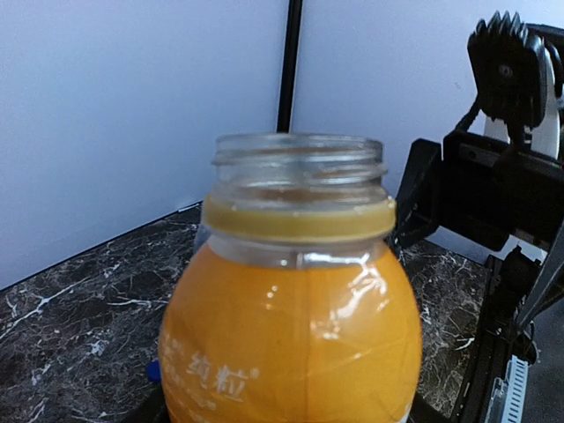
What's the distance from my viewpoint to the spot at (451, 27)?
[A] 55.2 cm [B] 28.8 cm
A
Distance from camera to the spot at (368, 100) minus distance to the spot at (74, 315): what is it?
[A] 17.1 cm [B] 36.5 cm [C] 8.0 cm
B
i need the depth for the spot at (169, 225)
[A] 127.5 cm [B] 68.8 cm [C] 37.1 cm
B
